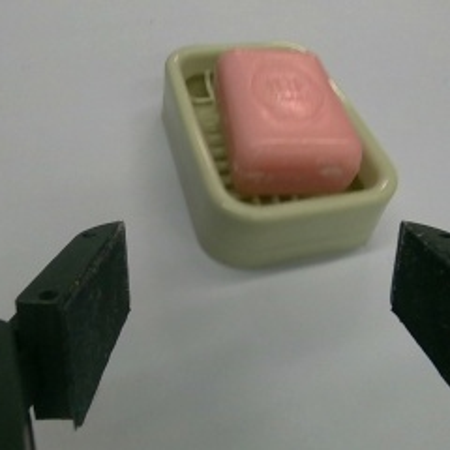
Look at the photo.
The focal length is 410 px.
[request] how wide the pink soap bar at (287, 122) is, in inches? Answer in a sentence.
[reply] A gripper closing on the pink soap bar at (287, 122) needs an opening of about 2.1in.
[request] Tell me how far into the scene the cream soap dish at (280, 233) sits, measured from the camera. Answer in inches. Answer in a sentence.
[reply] The estimated depth of the cream soap dish at (280, 233) from the camera is 6.4in.
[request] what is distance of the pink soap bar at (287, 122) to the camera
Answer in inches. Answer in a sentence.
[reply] The pink soap bar at (287, 122) has a depth from the camera of 6.4in.
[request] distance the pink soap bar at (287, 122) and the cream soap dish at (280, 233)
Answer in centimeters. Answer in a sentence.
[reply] The 3D distance between the pink soap bar at (287, 122) and the cream soap dish at (280, 233) comes to 4.4cm.
